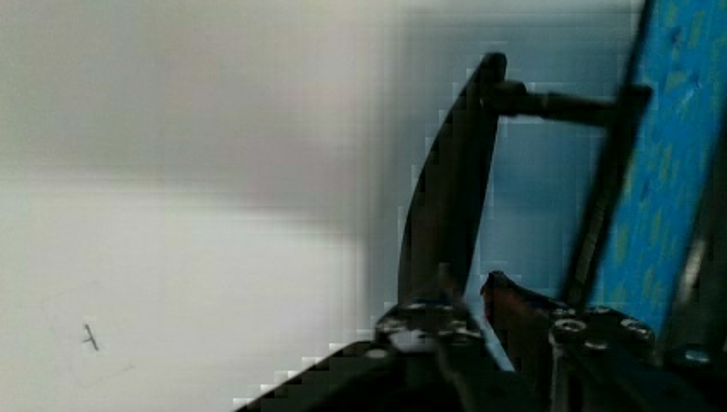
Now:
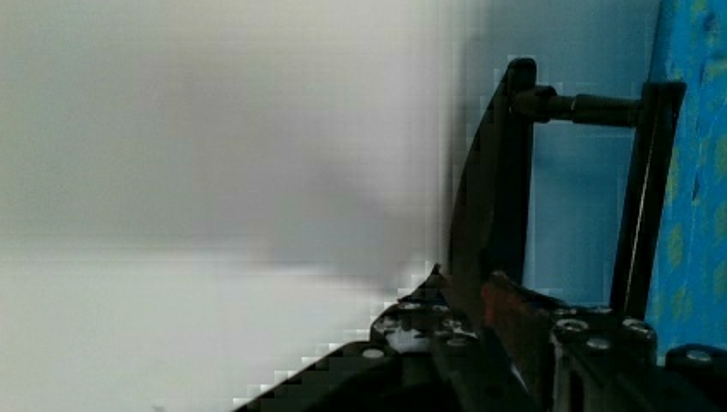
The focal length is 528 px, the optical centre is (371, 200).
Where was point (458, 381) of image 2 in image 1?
on the gripper
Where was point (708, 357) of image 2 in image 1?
on the gripper
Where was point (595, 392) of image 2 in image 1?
on the gripper
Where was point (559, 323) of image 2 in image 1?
on the gripper
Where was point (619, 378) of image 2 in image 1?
on the gripper
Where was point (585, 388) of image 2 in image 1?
on the gripper
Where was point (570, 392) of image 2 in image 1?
on the gripper
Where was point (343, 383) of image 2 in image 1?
on the gripper
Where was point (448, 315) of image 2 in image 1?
on the gripper
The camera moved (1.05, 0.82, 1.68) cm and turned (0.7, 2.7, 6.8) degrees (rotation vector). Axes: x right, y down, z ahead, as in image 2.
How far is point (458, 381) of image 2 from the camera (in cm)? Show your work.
Same point in image 1: it moves with the camera, so can't triangulate
Estimated depth ≈ 8.8 cm
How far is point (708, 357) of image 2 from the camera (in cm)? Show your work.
Same point in image 1: it moves with the camera, so can't triangulate
Estimated depth ≈ 10.6 cm
